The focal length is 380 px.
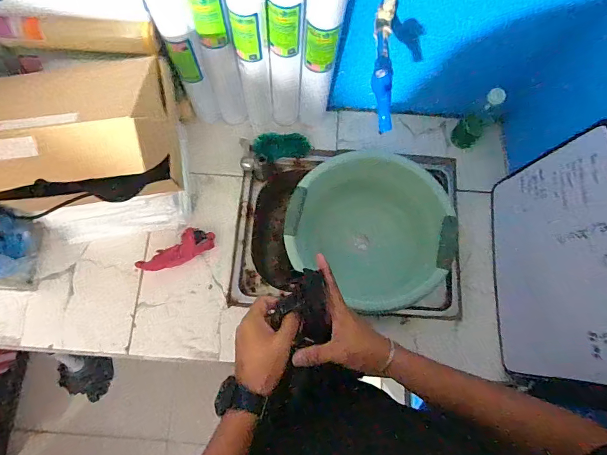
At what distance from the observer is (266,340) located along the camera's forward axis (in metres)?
0.489

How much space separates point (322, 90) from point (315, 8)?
240 mm

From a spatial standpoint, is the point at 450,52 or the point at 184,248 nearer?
the point at 184,248

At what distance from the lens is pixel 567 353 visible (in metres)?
0.612

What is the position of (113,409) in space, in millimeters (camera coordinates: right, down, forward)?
(-745, 715, 1477)

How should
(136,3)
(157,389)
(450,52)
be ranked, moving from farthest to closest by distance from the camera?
(157,389)
(450,52)
(136,3)

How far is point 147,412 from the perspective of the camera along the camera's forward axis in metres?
1.489

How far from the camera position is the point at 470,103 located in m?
0.847

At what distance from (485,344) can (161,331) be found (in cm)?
64.9

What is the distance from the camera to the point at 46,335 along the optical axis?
0.753 m

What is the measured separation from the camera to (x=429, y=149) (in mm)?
927

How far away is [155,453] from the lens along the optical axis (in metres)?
1.472

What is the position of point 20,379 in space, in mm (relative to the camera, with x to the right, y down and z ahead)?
(-1074, 578, 1421)

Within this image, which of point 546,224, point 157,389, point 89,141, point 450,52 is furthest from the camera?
point 157,389

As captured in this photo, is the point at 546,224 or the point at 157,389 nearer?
the point at 546,224

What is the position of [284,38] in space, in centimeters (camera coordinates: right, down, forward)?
(-3.3, -32.3, 65.0)

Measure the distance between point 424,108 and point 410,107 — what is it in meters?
0.034

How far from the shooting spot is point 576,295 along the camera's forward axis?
595mm

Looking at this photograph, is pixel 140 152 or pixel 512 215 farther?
pixel 512 215

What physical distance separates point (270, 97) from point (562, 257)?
62.6cm

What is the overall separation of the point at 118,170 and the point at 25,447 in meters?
1.490

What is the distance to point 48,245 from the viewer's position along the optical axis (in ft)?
2.579

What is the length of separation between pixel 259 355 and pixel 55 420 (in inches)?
55.62
